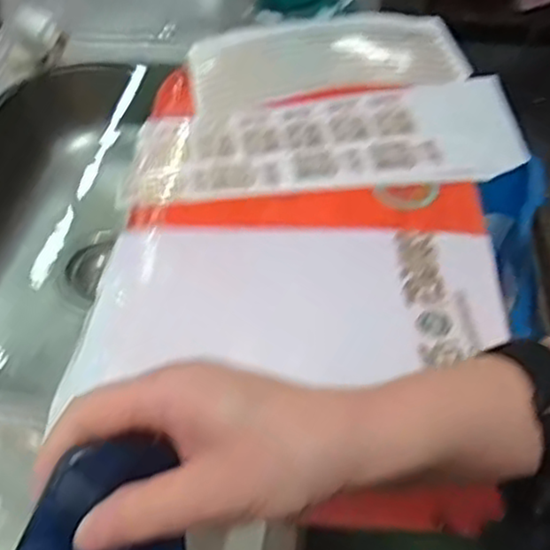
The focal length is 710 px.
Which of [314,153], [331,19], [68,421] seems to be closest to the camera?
[68,421]

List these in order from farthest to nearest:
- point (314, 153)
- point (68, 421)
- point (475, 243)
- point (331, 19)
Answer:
point (331, 19), point (314, 153), point (475, 243), point (68, 421)

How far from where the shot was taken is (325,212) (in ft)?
1.821

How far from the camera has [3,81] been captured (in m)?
0.718

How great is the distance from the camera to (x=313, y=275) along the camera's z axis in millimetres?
567

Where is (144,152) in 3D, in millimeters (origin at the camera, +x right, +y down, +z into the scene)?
(-115, -107, 615)

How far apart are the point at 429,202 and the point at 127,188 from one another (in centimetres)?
24.6

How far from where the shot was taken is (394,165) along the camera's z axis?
0.599 meters

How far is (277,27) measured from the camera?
0.756 meters

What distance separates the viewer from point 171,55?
0.740 meters

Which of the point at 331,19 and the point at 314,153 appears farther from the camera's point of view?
the point at 331,19

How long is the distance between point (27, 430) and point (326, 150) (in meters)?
0.332

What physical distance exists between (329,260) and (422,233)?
0.072 meters

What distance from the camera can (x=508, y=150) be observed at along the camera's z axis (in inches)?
24.39

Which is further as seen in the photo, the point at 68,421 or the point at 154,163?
the point at 154,163

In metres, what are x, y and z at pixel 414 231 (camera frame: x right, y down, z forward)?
(0.103, -0.032, 0.547)

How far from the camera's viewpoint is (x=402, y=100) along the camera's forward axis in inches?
25.48

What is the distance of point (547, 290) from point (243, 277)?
1.669 ft

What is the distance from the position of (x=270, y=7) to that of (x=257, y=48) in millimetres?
63

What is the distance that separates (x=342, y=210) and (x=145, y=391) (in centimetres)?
31.2

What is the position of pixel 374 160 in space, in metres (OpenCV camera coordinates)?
(0.080, -0.094, 0.600)

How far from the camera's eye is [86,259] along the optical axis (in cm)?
67.8
